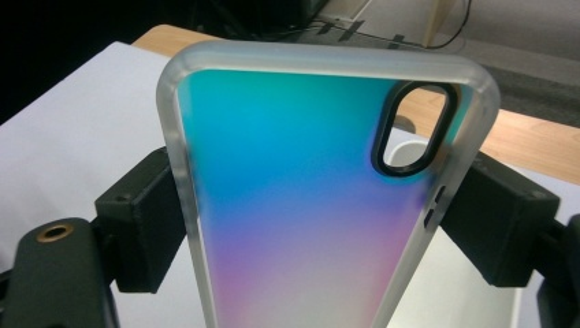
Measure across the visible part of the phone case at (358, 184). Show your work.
Actual size ≈ 7.7 cm
Endpoints: (177, 184), (458, 184)
Size in pixels = 458 - 177 = 281 px
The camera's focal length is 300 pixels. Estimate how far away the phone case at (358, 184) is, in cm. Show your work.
Depth = focal length * actual size / size in pixels = 300 * 7.7 / 281 = 8.2 cm
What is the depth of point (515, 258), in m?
0.070
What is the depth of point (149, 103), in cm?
46.0
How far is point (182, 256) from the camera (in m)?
0.311
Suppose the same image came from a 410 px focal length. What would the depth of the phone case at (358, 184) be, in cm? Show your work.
Depth = focal length * actual size / size in pixels = 410 * 7.7 / 281 = 11.2 cm
